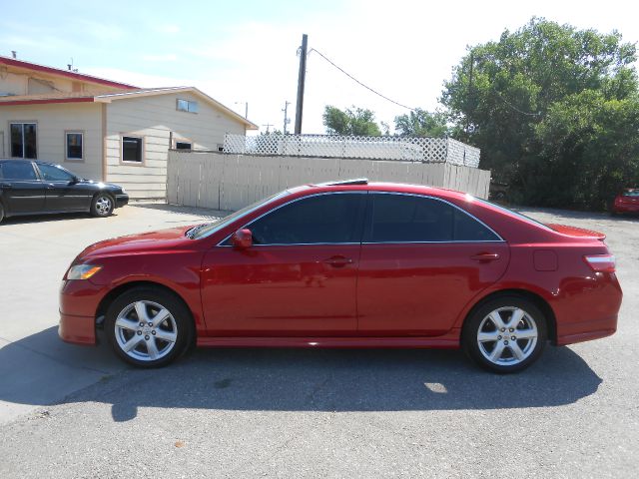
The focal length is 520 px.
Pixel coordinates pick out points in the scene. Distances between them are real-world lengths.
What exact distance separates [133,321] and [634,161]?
87.5 ft

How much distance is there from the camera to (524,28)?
3588 centimetres

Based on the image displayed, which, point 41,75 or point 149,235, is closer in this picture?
point 149,235

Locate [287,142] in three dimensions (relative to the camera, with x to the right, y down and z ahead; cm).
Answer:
(-101, -303, 1605)

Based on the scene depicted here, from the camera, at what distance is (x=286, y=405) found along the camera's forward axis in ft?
12.0

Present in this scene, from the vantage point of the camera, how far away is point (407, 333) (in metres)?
4.20

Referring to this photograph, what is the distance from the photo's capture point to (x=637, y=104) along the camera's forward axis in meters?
23.5

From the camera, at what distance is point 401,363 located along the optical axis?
4473mm

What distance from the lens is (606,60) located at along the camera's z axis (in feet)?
115

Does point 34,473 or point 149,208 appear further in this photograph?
point 149,208

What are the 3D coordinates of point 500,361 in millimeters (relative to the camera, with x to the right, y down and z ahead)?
(1481, 1000, 4219)

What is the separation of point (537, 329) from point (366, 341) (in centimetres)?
139

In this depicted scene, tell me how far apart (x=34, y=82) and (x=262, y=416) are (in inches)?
917

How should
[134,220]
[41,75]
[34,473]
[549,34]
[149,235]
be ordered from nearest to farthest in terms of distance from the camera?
[34,473] < [149,235] < [134,220] < [41,75] < [549,34]

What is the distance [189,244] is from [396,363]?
203 cm

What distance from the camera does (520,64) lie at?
3441cm

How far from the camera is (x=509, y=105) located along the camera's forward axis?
98.4ft

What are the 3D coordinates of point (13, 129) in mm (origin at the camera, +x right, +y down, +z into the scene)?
(-10534, -3798, 17766)

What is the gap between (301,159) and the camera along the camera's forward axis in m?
15.1

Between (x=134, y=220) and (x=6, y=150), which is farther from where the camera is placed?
(x=6, y=150)

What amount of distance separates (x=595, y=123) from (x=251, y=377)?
26238 millimetres

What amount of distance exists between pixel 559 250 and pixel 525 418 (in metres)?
1.41

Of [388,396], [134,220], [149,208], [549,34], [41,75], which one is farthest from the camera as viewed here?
[549,34]
